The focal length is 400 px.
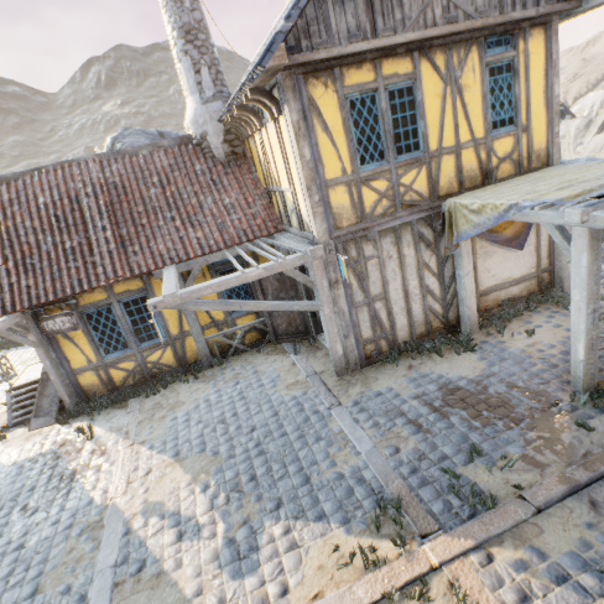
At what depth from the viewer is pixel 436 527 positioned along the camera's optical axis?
4828mm

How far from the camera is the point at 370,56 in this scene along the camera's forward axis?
275 inches

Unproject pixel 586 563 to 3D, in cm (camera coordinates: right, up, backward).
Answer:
(299, -276, -406)

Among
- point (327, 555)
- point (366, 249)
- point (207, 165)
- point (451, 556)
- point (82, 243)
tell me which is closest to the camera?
point (451, 556)

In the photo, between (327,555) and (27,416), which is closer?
(327,555)

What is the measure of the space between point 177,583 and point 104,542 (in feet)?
5.39

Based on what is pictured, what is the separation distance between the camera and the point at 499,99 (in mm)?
7997

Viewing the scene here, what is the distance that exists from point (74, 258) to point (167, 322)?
2583 millimetres

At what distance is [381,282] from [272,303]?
2.36m

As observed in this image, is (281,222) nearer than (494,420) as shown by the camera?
No

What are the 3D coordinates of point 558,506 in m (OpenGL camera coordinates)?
(3.12, -2.49, -4.70)

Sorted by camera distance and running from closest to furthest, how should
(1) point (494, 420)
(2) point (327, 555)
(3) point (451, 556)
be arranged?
(3) point (451, 556)
(2) point (327, 555)
(1) point (494, 420)

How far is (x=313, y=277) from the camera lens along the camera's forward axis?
7.83 m

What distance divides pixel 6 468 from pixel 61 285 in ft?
13.3

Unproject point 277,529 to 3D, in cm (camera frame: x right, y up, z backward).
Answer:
(-33, -313, -539)

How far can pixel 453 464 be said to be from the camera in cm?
567

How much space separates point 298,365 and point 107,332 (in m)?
4.82

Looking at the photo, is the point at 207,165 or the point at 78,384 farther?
the point at 207,165

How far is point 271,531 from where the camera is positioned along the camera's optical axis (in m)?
5.38

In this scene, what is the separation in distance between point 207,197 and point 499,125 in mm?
7010

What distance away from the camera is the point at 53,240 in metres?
9.58

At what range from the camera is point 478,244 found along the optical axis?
28.9ft

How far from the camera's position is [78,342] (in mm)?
9702
